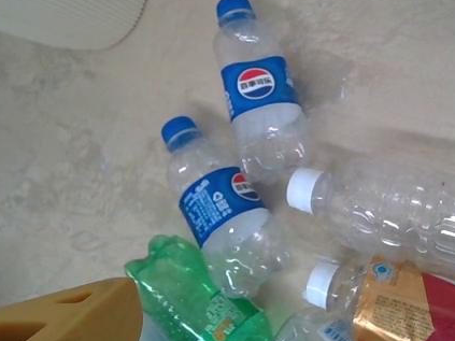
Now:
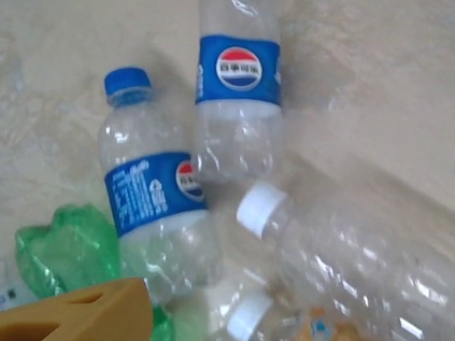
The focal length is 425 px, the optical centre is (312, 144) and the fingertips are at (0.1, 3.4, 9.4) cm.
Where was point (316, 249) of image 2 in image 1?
[356, 202]
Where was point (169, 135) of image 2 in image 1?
[221, 160]
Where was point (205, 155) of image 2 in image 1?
[248, 157]
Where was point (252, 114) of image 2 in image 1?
[276, 115]
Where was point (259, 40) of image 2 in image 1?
[266, 57]
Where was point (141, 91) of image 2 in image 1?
[190, 132]
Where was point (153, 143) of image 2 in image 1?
[208, 165]
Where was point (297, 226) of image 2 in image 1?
[337, 192]
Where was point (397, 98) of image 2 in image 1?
[394, 68]
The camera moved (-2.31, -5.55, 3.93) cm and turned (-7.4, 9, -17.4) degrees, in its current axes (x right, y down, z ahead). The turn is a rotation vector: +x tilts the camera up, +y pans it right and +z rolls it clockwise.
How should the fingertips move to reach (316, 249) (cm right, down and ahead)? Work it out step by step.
Match in image 1: (356, 202)
Lens distortion: small
With the camera's turn undone = (356, 202) rotated by (7.4, -9, 17.4) degrees = (279, 148)
Parallax in y = 148 - 249 = -101 px
Pixels from centre = 148 - 144 = 4 px
Depth = (focal length × move down - pixels from centre × move ahead) / parallax = (425 × (-5.55) - 4 × 3.93) / (-101) = (-2358.75 - 15.72) / (-101) = -2374.47 / (-101) = 23.5 cm
Right of the camera = (x - centre x) × depth / focal length = (316 - 312) × 23.5 / 425 = 0.2 cm
Down from the camera = (y - centre y) × depth / focal length = (249 - 144) × 23.5 / 425 = 5.8 cm
From the fingertips = (right, down, depth) - fingertips = (0.2, 5.8, 23.5) - (0.1, 3.4, 9.4) = (0.1, 2.4, 14.1) cm
Between the fingers? no
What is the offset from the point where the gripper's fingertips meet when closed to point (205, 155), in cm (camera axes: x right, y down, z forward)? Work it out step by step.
Match in image 1: (248, 157)
Lens distortion: small
With the camera's turn undone = (248, 157) rotated by (7.4, -9, 17.4) degrees = (185, 71)
Parallax in y = 71 - 155 = -84 px
Pixels from centre = 71 - 144 = -73 px
Depth = (focal length × move down - pixels from centre × move ahead) / parallax = (425 × (-5.55) - (-73) × 3.93) / (-84) = (-2358.75 - (-286.89)) / (-84) = -2071.86 / (-84) = 24.7 cm
Right of the camera = (x - centre x) × depth / focal length = (205 - 312) × 24.7 / 425 = -6.2 cm
Down from the camera = (y - centre y) × depth / focal length = (155 - 144) × 24.7 / 425 = 0.6 cm
From the fingertips = (right, down, depth) - fingertips = (-6.2, 0.6, 24.7) - (0.1, 3.4, 9.4) = (-6.3, -2.8, 15.3) cm
Between the fingers? no
